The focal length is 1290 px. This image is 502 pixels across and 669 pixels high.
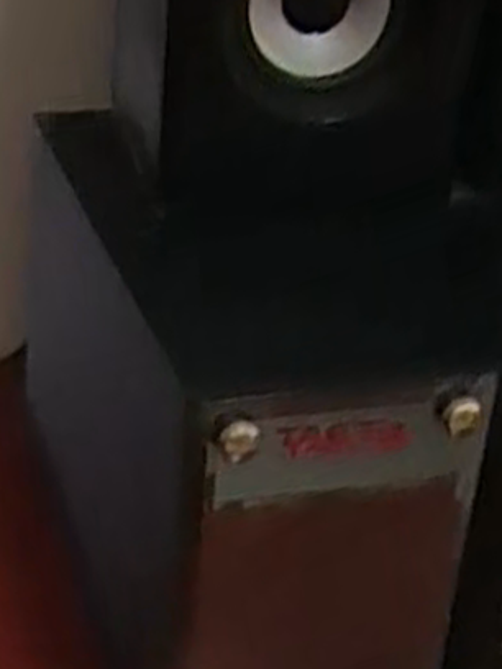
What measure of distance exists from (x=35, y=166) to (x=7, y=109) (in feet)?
0.12

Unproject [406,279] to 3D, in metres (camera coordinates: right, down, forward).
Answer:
(0.066, -0.024, 0.554)

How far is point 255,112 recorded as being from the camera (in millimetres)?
494

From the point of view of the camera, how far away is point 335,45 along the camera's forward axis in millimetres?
496

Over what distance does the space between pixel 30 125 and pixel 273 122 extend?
0.17 metres

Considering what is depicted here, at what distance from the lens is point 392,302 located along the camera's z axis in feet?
1.84

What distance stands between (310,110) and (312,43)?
26 mm

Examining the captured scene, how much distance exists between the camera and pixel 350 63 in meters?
0.50

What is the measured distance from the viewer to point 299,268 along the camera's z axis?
0.53 metres

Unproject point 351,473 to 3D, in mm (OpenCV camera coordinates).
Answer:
(49, 67, 631)

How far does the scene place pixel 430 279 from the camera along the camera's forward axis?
1.839 feet

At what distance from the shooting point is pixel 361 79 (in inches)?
19.72

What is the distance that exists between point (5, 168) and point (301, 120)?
221mm

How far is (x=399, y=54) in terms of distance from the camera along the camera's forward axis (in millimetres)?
501

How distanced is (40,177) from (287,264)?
0.19 meters

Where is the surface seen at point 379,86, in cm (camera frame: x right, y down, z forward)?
(5.0, -9.7, 50.5)

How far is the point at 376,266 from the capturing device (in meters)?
0.54
